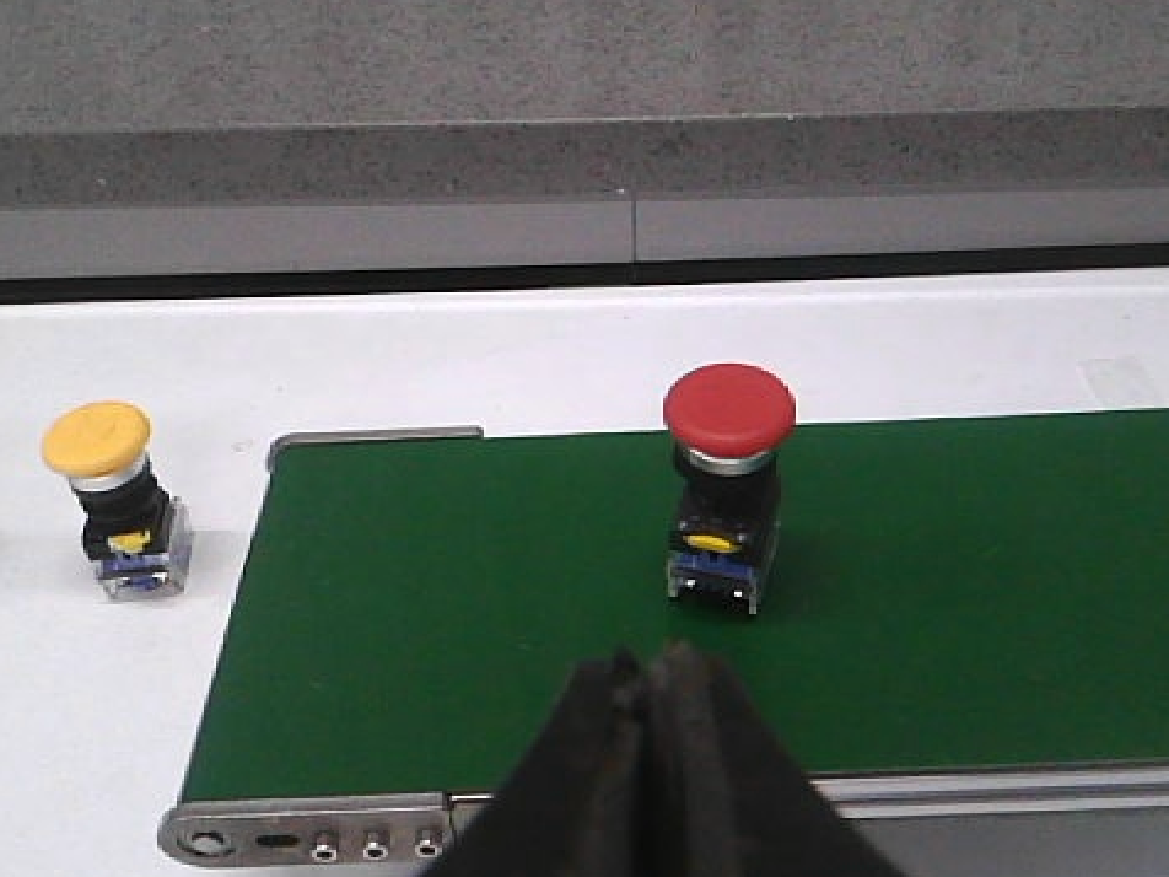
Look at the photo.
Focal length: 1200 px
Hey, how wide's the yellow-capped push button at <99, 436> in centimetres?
I'd say 3.6 cm.

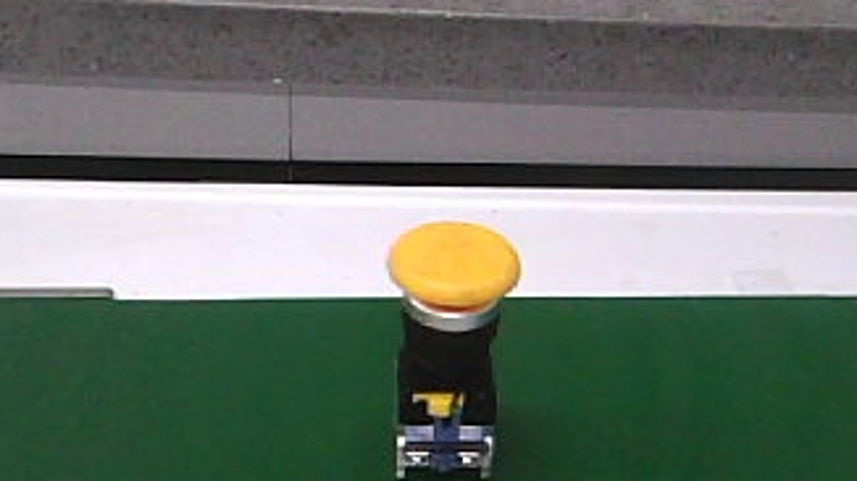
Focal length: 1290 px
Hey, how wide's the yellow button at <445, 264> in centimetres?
I'd say 3.6 cm.

